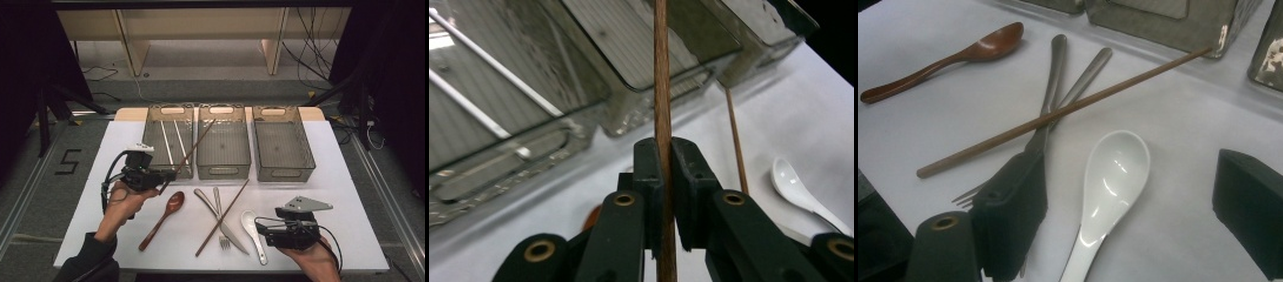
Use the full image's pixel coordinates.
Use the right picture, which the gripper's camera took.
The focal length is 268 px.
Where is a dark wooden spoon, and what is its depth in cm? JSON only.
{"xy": [942, 60], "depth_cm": 27.9}
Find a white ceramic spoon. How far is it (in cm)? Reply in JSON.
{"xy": [1110, 184], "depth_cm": 17.4}
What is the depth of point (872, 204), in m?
0.27
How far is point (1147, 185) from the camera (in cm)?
18.3
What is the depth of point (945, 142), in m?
0.23
